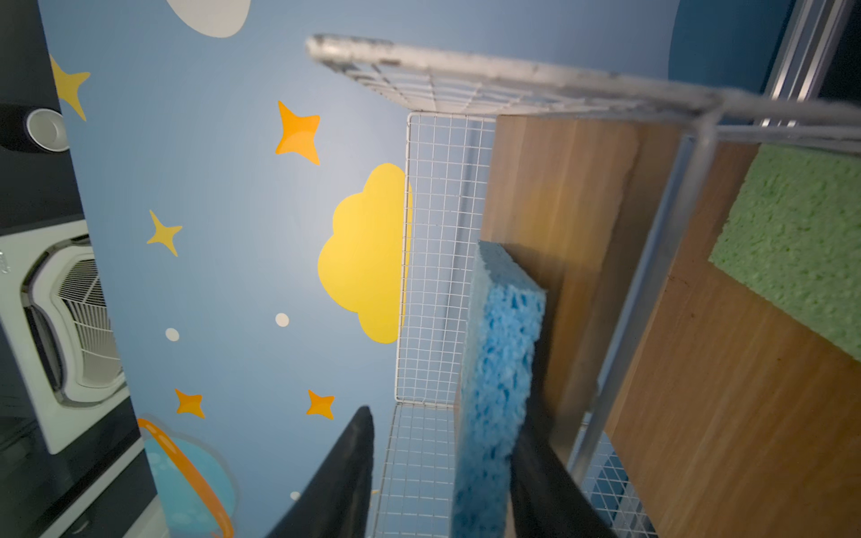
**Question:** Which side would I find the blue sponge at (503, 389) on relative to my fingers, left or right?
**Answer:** right

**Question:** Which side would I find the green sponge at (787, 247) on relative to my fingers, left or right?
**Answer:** right

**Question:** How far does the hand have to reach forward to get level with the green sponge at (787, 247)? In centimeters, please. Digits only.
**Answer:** 7.1

